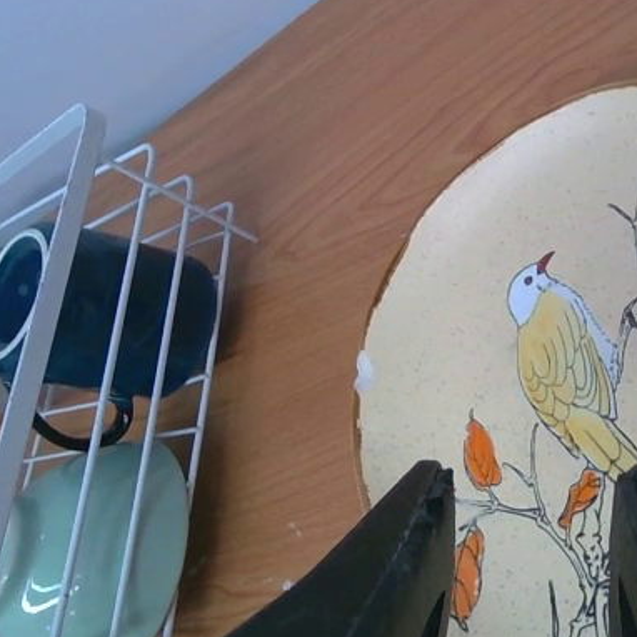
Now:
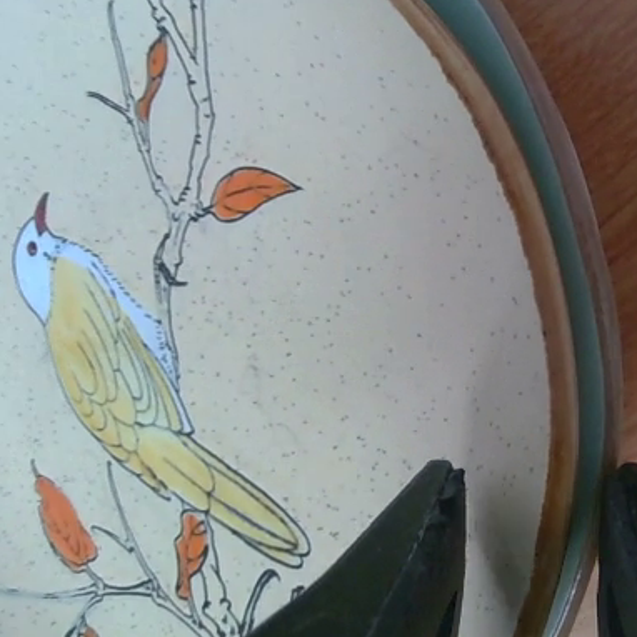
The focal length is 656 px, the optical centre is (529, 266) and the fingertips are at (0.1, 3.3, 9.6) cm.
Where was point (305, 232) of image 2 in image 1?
out of view
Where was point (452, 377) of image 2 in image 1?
out of view
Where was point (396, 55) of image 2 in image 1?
out of view
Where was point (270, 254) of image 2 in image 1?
out of view
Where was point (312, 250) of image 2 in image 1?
out of view
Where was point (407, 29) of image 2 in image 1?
out of view
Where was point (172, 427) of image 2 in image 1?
[601, 412]
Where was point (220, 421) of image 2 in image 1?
out of view
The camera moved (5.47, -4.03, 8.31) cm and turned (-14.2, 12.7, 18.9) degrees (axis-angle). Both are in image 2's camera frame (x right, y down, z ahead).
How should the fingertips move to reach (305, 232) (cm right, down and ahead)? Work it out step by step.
Match in image 1: out of view, so can't triangulate
Depth by eye ≈ 11.8 cm
Right of the camera = (x - centre x) * depth / focal length = (305 - 529) * 11.8 / 656 = -4.0 cm
Down from the camera = (y - centre y) * depth / focal length = (232 - 266) * 11.8 / 656 = -0.6 cm
From the fingertips = (right, down, depth) - fingertips = (-4.0, -0.6, 11.8) - (0.1, 3.3, 9.6) = (-4.1, -3.9, 2.2) cm
If I closed now, would that point be between the fingertips? no
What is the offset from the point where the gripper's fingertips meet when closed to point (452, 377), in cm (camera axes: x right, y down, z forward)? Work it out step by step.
Match in image 1: out of view, so can't triangulate
Depth by eye ≈ 10.5 cm
Right of the camera = (x - centre x) * depth / focal length = (452 - 529) * 10.5 / 656 = -1.2 cm
Down from the camera = (y - centre y) * depth / focal length = (377 - 266) * 10.5 / 656 = 1.8 cm
From the fingertips = (right, down, depth) - fingertips = (-1.2, 1.8, 10.5) - (0.1, 3.3, 9.6) = (-1.3, -1.5, 0.9) cm
If I closed now, would that point be between the fingertips? maybe
